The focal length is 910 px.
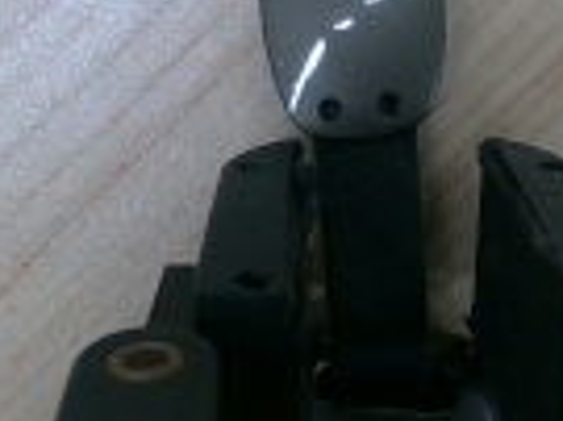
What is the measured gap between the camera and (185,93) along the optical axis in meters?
0.116

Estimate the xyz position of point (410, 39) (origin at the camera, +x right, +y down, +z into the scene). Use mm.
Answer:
(13, -17, 89)

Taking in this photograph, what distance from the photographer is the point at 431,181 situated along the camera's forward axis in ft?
0.322

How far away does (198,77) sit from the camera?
0.115 metres

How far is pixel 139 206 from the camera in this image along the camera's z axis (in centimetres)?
12.0

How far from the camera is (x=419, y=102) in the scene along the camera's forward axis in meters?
0.091

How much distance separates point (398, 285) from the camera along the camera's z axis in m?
0.096

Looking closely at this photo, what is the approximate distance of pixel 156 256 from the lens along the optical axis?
122mm

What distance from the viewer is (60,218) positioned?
12.2cm

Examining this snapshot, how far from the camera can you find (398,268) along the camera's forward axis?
0.096 meters
